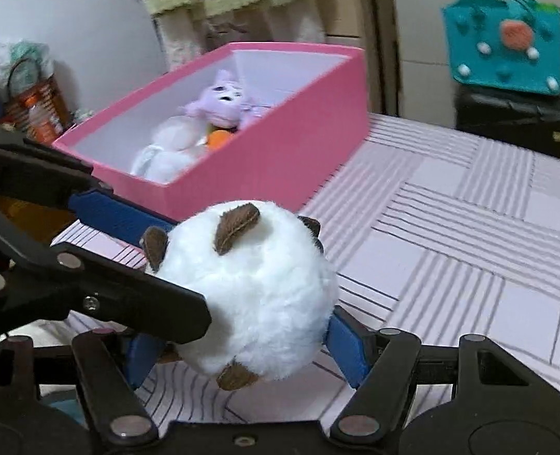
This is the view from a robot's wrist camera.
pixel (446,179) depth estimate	37 centimeters
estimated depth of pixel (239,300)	12 centimeters
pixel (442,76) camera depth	100 centimeters
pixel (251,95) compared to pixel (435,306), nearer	pixel (435,306)
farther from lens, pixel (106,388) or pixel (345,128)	pixel (345,128)
